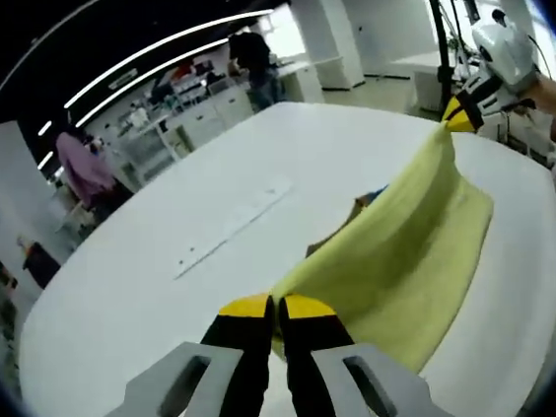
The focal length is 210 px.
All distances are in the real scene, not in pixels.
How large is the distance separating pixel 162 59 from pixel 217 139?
233.31 inches

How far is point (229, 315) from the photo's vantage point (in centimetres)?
8.6

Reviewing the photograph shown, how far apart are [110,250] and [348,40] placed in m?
4.571

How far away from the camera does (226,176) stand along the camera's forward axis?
545mm

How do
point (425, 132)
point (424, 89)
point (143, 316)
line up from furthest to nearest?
point (424, 89) > point (425, 132) > point (143, 316)

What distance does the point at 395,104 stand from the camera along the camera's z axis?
234.7cm

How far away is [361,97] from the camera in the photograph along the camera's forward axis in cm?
289.7

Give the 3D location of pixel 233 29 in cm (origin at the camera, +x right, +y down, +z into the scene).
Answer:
(-128.4, -521.8, 432.2)

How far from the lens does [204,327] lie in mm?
251

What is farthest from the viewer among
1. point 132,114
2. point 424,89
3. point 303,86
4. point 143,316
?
point 132,114

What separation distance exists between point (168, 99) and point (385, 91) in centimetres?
543.3

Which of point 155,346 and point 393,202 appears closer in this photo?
point 393,202

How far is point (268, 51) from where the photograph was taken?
5.905 ft

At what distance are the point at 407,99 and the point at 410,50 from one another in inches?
64.23

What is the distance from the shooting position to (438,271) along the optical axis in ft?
0.591

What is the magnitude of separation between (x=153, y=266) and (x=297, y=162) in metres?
0.405

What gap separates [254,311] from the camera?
0.299 feet

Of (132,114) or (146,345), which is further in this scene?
(132,114)

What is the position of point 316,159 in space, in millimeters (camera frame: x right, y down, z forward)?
(90, -114, 471)

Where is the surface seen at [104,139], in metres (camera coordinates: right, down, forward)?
(-4.837, -1.922, 4.129)

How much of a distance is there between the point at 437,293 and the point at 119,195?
1.773 m

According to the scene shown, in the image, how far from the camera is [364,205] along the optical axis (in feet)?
1.047

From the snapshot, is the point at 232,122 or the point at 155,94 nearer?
the point at 232,122
